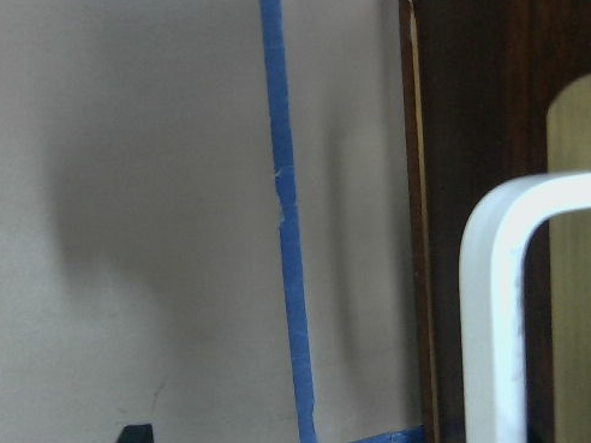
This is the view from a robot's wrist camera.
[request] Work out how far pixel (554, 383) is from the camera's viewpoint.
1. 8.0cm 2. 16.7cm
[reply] 2
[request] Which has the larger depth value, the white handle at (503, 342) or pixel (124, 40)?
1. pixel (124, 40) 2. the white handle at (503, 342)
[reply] 1
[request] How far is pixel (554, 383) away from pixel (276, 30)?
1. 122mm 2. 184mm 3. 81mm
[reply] 2
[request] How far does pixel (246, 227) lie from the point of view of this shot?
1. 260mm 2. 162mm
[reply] 1
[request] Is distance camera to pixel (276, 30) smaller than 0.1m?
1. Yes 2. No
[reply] 2
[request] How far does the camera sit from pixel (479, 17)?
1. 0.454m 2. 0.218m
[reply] 2
